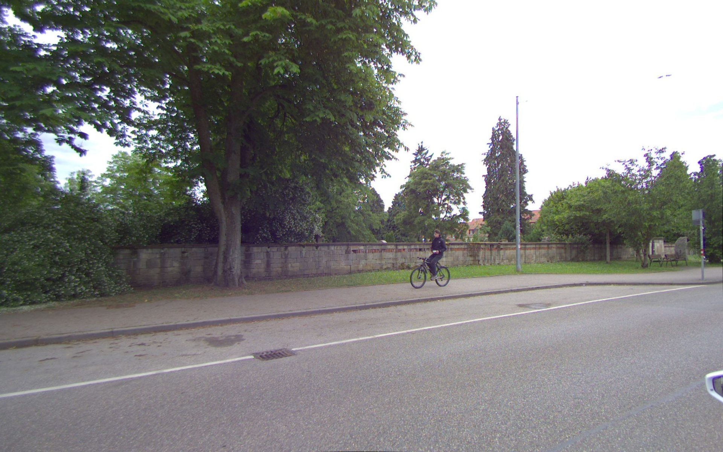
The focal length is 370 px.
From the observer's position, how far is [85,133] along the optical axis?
382 inches

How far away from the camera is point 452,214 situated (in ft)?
202

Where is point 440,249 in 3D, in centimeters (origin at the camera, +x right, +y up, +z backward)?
(264, -67, -1275)

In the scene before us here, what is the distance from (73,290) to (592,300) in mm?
13534

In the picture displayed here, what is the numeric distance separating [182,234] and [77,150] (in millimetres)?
4801

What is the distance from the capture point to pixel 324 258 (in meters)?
15.5

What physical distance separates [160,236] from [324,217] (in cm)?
2232

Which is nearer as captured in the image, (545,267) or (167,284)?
(167,284)

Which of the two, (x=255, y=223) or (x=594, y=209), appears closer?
(x=255, y=223)

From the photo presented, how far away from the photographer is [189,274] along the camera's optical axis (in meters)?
12.9

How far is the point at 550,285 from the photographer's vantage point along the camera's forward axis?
13190mm

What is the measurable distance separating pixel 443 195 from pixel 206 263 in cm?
5128

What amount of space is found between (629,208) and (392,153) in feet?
50.5

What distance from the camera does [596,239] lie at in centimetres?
2975

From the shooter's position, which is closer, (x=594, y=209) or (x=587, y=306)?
(x=587, y=306)

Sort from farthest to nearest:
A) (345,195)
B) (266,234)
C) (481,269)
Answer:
(345,195) > (481,269) > (266,234)

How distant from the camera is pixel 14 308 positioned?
805 cm

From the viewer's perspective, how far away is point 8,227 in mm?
9336

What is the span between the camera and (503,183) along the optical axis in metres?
53.6

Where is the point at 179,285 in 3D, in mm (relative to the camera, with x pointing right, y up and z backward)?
(-5661, -1674, -11383)

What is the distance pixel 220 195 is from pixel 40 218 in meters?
4.38

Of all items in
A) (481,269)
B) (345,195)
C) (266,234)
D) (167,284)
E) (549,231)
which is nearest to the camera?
(167,284)

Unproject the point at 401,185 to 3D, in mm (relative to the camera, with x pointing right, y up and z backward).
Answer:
(5506, 5997, -54205)
